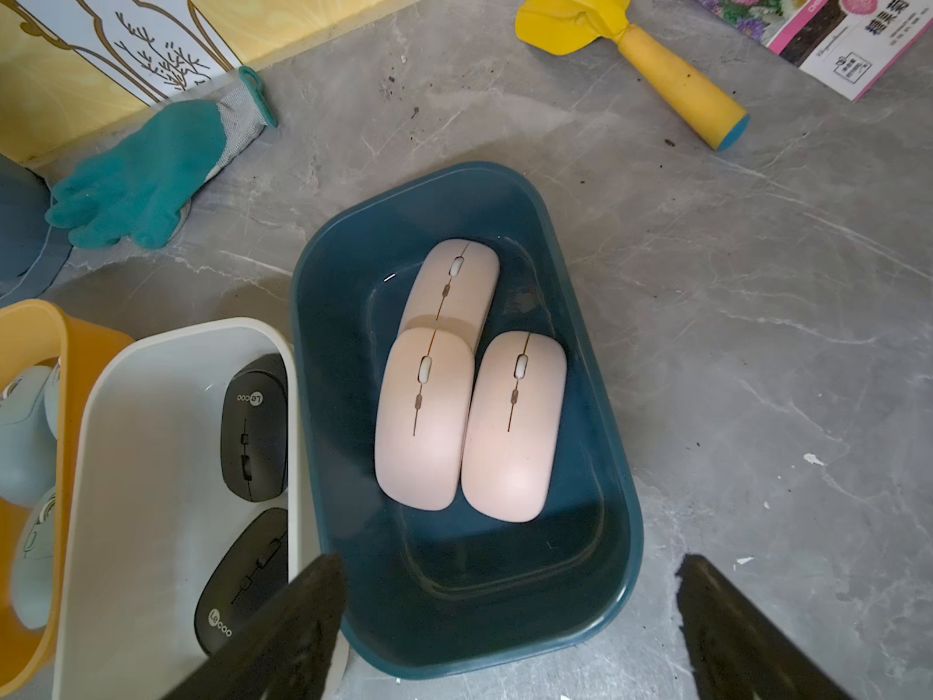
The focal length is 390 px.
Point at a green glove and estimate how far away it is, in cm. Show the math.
Location: (126, 193)
Opposite edges: (69, 238), (268, 108)
Size in pixels = √((268 - 69)² + (238 - 108)²) = 238 px
Physical size ≈ 21.5 cm
Depth = focal length × physical size / size in pixels = 390 × 21.5 / 238 = 35.2 cm
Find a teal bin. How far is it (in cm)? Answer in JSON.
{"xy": [472, 591], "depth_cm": 24.4}
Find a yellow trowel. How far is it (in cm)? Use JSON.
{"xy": [557, 25], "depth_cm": 29.3}
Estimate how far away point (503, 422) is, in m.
0.239
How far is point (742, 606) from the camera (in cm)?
7.5
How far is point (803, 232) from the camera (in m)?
0.252
